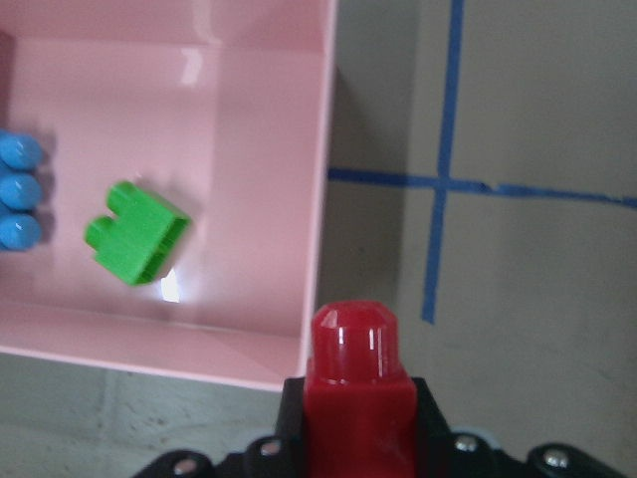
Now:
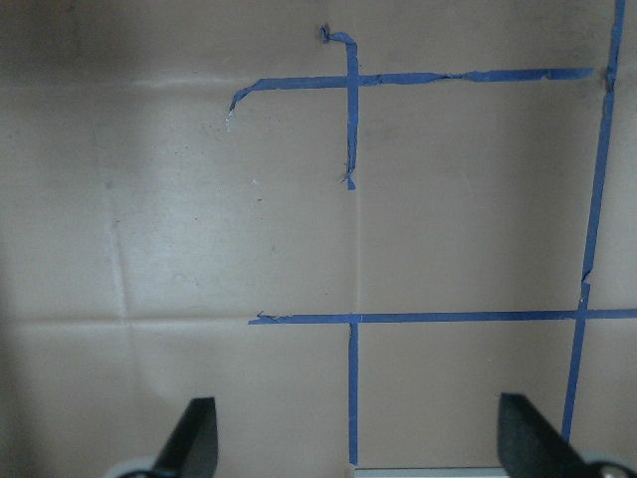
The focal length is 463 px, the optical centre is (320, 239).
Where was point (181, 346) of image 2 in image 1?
out of view
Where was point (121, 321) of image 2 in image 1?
out of view
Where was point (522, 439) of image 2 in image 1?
on the gripper
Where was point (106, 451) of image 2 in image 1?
out of view
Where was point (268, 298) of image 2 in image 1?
out of view
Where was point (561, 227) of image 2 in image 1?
out of view
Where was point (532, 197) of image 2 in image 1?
out of view
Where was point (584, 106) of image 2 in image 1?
out of view
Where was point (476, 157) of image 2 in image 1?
out of view
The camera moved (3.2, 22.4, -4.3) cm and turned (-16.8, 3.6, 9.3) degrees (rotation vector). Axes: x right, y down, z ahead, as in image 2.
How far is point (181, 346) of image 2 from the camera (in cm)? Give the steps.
In image 1: out of view, so can't triangulate
Depth ≈ 51.2 cm
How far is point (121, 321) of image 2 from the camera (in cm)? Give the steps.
In image 1: out of view, so can't triangulate
Depth ≈ 50.6 cm
